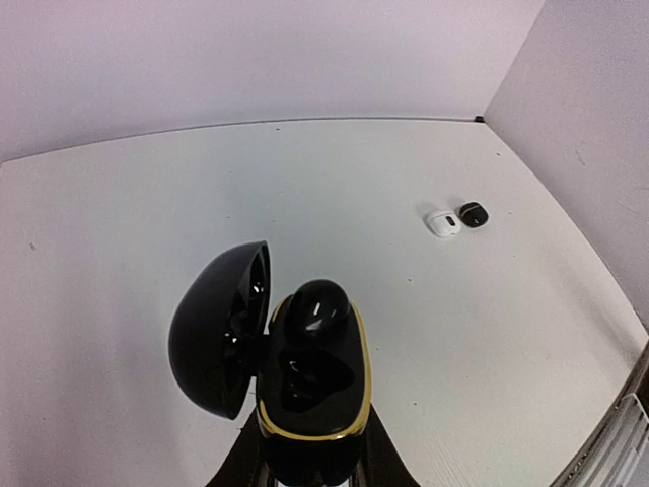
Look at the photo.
i need the depth for the small white case @ (442, 222)
A rough figure will do.
=> 20 inches
Need depth of the small black case @ (473, 213) from the camera. A rough figure will do.
=> 21 inches
what is distance of the black charging case @ (309, 375) to the camera
A rough figure will do.
=> 3 inches
Find the distance between the surface at (330, 121) and the camera. A rough figure will do.
=> 25 inches
How long would a straight line from the surface at (555, 341) to the black charging case @ (309, 375) be? A rough figure will do.
=> 21 inches
